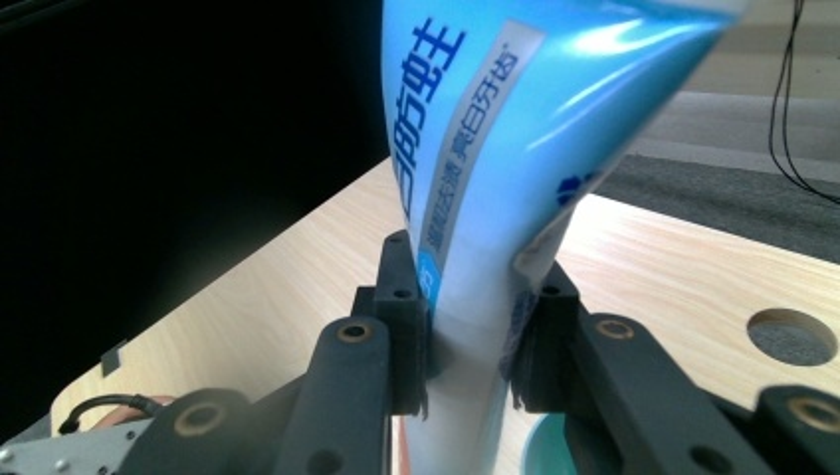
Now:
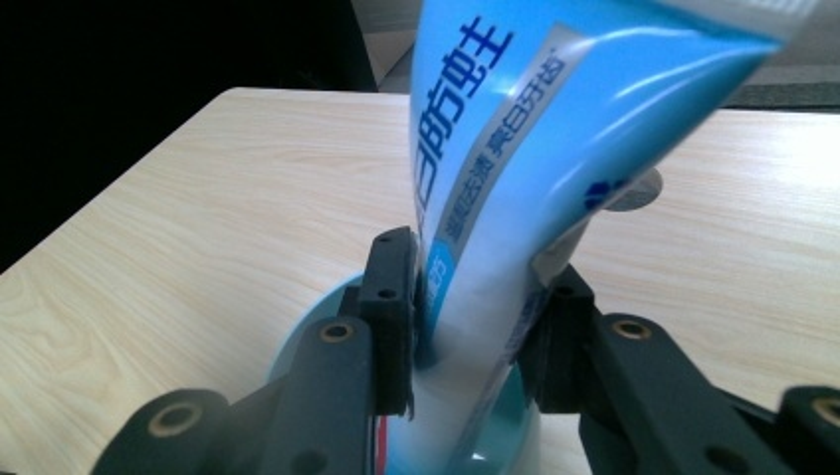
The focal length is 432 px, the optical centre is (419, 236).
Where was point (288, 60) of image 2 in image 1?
hidden
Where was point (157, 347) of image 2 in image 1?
hidden
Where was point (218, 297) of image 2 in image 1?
hidden
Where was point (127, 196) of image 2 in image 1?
[328, 226]
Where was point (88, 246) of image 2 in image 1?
[298, 262]
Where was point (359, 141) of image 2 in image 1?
hidden
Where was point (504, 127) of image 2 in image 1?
moved
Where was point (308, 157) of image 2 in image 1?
hidden
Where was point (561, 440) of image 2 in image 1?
out of view
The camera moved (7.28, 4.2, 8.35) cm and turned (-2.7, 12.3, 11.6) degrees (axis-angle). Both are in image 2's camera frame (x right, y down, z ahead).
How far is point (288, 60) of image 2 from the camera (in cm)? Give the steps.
Same point in image 1: hidden, so can't triangulate
Estimated depth ≈ 129.1 cm
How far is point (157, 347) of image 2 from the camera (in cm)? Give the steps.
Same point in image 1: hidden, so can't triangulate
Estimated depth ≈ 31.4 cm
